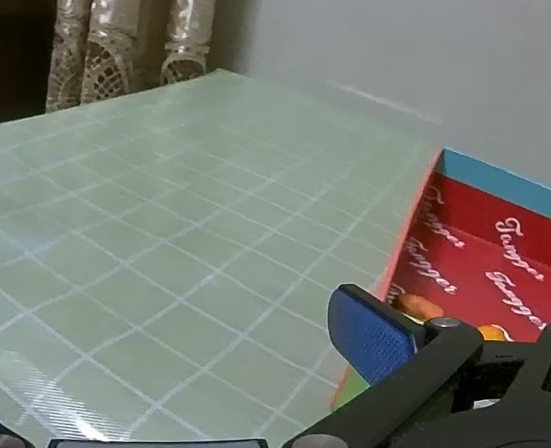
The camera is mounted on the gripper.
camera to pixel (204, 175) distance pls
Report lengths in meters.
0.386
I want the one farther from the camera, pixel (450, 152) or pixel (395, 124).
pixel (395, 124)
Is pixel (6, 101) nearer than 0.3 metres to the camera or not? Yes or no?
no
